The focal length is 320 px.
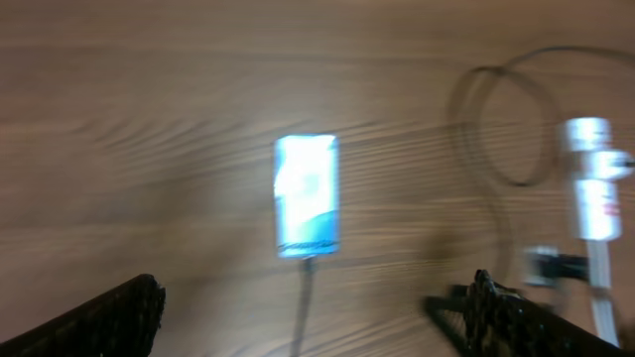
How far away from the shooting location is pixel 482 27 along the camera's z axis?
0.525m

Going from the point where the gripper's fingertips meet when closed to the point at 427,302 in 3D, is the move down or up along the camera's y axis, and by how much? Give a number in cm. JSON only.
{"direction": "down", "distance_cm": 9.9}

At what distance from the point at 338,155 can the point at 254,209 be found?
136 millimetres

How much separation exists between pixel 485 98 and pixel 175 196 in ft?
1.599

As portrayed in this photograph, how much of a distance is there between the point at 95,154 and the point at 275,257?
0.800 ft

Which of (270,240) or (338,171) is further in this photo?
(338,171)

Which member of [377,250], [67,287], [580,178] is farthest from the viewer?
[580,178]

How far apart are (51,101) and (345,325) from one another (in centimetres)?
45.1

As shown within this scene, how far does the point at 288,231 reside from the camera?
0.416 meters

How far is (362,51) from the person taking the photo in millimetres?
465

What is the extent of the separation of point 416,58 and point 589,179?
35.4 cm

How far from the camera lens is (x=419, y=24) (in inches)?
19.42

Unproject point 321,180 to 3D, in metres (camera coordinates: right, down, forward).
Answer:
(0.005, 0.002, 0.430)

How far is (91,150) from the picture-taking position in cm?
36.7

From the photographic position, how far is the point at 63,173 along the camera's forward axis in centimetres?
35.9

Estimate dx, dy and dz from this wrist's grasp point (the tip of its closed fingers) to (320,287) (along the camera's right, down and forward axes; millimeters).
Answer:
(4, 111, 336)

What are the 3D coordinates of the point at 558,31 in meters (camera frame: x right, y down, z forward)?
(0.428, -0.265, 0.570)

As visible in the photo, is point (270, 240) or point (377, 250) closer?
point (270, 240)

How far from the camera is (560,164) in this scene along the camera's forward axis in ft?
1.825

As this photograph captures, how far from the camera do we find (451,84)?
1.651ft

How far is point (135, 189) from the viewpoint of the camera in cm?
37.8

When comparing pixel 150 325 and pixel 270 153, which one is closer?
pixel 150 325

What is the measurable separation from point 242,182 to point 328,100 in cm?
16.3

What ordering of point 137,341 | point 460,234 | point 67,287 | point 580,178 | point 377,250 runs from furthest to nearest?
point 580,178 > point 460,234 > point 377,250 > point 67,287 > point 137,341

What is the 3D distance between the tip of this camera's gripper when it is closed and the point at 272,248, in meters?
0.331

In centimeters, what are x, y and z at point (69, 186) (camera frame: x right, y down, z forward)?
(-28.0, 0.9, 36.0)

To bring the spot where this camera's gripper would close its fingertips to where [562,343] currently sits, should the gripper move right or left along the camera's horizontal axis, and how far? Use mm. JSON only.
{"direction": "right", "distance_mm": 48}
